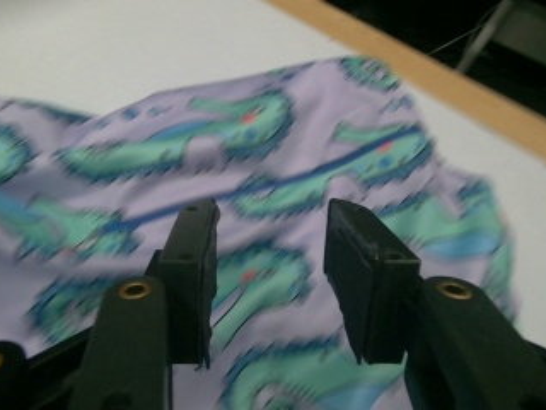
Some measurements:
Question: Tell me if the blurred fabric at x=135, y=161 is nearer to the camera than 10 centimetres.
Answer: nope

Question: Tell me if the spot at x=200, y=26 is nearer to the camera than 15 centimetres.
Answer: nope

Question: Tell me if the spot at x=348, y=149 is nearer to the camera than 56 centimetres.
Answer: yep

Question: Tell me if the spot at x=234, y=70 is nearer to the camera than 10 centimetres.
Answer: nope

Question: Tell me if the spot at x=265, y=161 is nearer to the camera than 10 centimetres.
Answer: nope

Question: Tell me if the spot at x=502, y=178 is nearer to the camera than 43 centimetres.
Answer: yep

